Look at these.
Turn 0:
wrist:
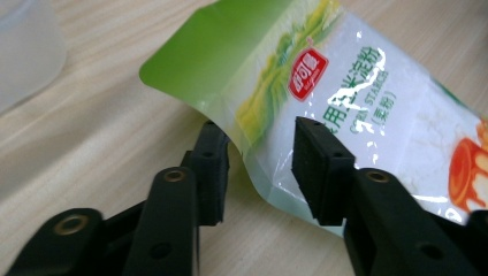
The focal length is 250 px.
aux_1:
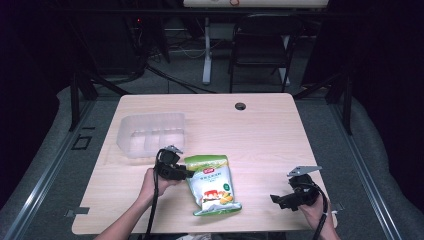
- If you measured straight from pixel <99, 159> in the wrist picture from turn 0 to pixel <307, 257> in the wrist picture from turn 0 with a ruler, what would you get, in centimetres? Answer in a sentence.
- The real-world distance between pixel <99, 159> in the wrist picture from turn 0 and pixel <307, 257> in the wrist picture from turn 0 is approximately 12.0 centimeters.
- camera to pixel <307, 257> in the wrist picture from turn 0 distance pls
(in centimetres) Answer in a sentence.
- The range from the camera to pixel <307, 257> in the wrist picture from turn 0 is 13.6 centimeters.
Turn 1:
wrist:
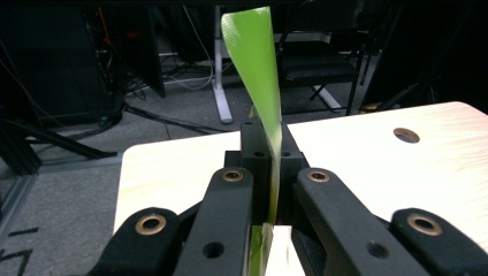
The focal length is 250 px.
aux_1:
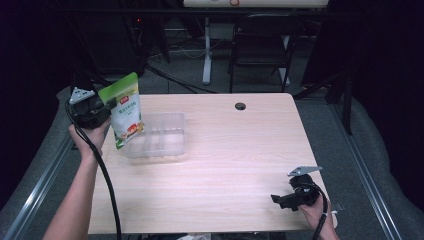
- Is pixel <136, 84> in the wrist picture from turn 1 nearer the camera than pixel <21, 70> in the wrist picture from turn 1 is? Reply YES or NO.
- NO
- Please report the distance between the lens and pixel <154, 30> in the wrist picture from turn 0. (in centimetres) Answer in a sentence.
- Pixel <154, 30> in the wrist picture from turn 0 is at a depth of 14.8 centimeters.
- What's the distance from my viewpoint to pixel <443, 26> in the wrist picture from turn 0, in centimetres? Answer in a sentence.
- Measured from the camera, pixel <443, 26> in the wrist picture from turn 0 is 23.9 centimeters away.
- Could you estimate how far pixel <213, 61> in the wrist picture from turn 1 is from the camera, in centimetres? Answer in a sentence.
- Relative to the camera, pixel <213, 61> in the wrist picture from turn 1 sits at a depth of 192.0 centimeters.
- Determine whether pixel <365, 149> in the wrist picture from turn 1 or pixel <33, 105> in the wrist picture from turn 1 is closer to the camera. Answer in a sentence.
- From the camera's viewpoint, the closer of pixel <365, 149> in the wrist picture from turn 1 and pixel <33, 105> in the wrist picture from turn 1 is pixel <365, 149> in the wrist picture from turn 1.
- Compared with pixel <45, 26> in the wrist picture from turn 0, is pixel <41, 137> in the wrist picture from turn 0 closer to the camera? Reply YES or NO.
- NO
